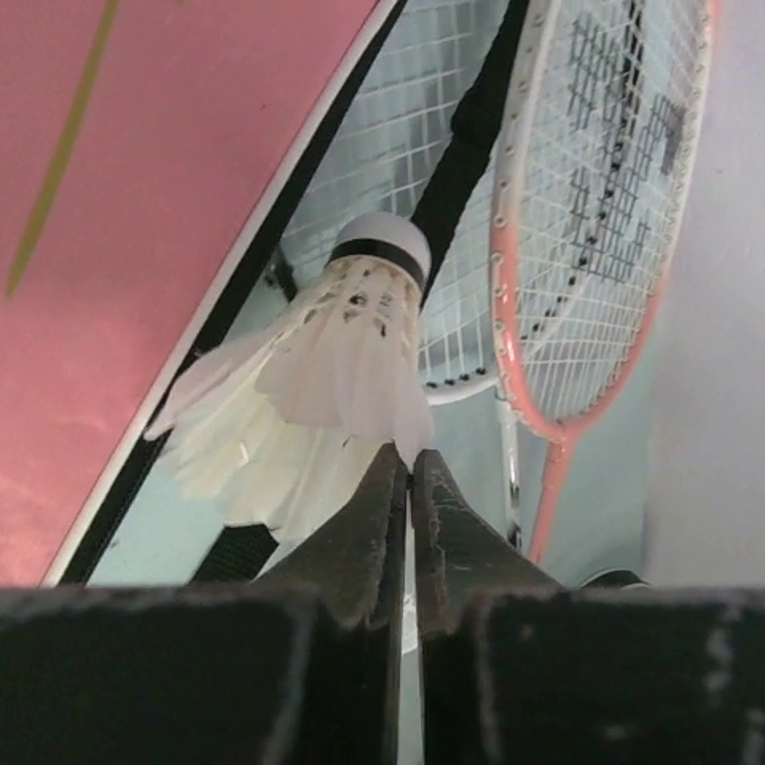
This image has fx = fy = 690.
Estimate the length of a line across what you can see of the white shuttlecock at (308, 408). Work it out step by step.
Actual size ≈ 6.5 cm
Edge pixels: (210, 498), (419, 309)
Apparent size = √((419 - 210)² + (498 - 309)²) = 282 px
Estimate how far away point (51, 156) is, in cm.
12.2
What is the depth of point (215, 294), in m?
0.150
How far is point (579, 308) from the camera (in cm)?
28.7
